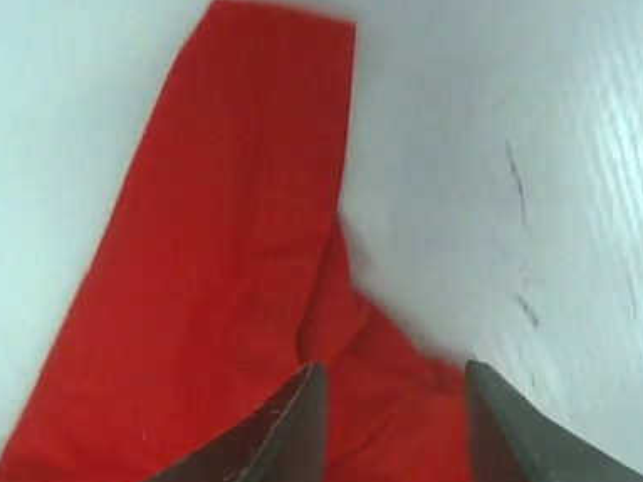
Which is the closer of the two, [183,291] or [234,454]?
[234,454]

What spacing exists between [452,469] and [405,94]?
0.12 metres

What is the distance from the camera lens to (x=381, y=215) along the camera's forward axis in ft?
0.68

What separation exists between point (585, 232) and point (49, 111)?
0.587 feet

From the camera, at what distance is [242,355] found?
0.22 m

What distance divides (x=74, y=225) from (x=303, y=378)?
0.14 metres

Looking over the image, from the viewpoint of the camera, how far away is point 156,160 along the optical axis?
0.21 meters

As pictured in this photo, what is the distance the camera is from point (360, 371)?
0.21 meters

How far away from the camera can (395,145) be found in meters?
0.20

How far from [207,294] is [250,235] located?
0.086 ft

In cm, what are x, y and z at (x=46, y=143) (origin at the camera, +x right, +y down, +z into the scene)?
(-9.2, -3.3, 23.5)

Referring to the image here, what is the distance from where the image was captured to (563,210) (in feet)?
0.63

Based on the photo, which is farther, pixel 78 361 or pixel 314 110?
pixel 78 361

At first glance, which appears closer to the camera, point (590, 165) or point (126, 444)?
point (590, 165)

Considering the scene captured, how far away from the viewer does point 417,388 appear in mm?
208

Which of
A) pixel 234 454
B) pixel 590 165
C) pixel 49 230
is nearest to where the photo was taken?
pixel 234 454

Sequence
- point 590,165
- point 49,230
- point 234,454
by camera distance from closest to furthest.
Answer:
point 234,454 → point 590,165 → point 49,230

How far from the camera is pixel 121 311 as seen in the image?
229 millimetres

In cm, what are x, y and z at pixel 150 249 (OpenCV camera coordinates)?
(-5.5, 0.3, 22.0)

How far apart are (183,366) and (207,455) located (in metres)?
0.14

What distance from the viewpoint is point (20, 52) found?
0.23m

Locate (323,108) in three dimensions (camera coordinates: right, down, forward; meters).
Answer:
(0.001, -0.039, 0.197)

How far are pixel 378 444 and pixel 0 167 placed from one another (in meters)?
0.16
